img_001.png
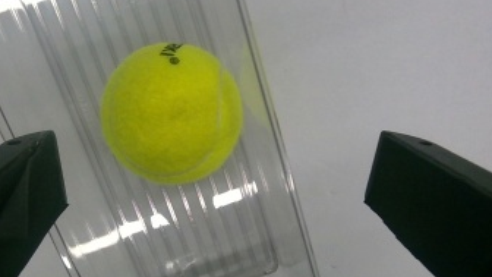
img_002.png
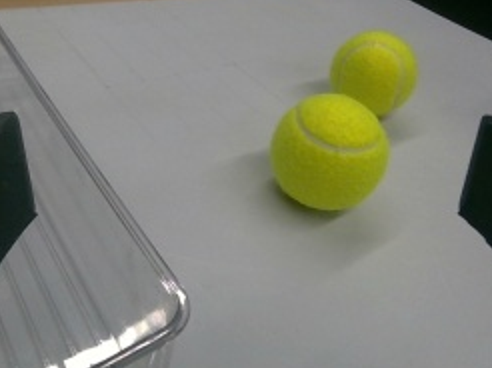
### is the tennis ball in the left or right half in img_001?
Left.

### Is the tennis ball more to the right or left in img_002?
Right.

